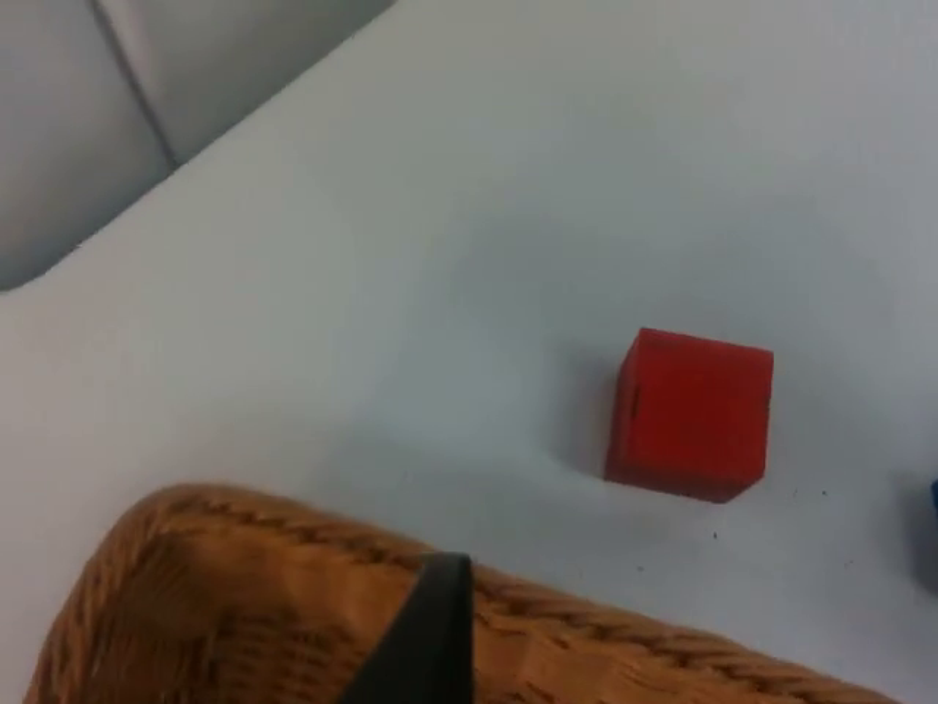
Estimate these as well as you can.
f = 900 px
I'm about to grab the red cube. How wide is it (centimeters)? -> 5.6 cm
How far away from the viewer does the red cube sit (centimeters)? -> 32.3 cm
